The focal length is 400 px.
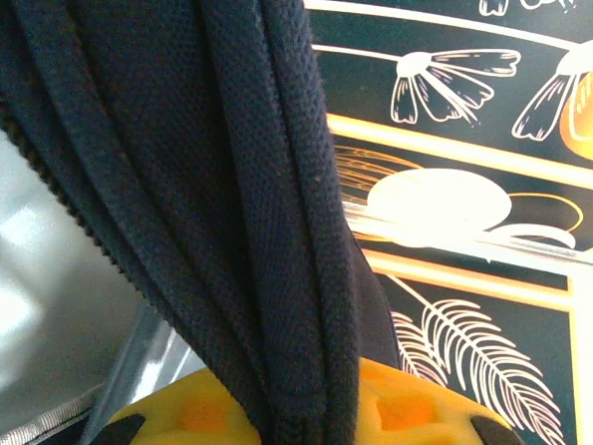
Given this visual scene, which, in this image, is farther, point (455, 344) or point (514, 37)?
point (455, 344)

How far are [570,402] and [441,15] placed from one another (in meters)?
0.729

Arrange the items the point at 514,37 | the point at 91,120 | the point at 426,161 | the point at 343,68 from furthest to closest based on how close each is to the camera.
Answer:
1. the point at 426,161
2. the point at 343,68
3. the point at 514,37
4. the point at 91,120

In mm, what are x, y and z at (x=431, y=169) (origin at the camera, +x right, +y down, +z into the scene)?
(215, -85, 633)

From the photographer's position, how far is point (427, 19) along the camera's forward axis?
39.8 cm

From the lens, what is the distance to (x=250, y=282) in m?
0.059

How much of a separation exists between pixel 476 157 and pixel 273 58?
59.9 centimetres

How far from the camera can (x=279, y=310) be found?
0.185 ft

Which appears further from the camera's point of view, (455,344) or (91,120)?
(455,344)

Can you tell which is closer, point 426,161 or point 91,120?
point 91,120

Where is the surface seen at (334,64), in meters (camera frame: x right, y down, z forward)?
(0.045, -0.189, 0.475)

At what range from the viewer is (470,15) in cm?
38.4

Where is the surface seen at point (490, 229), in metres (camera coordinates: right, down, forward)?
(0.386, 0.015, 0.783)

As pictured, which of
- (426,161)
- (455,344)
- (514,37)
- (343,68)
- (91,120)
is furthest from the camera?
(455,344)

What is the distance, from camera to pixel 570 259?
2.656ft

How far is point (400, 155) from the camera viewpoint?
61.6 cm

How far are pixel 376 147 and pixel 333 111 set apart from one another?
3.88 inches

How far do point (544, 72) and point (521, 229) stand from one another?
41.0 cm

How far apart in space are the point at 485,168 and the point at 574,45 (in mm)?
229

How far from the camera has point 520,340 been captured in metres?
0.759

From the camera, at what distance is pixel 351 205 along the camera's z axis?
79.5 centimetres

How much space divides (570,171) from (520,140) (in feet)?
0.356

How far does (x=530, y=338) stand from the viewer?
76.2 cm
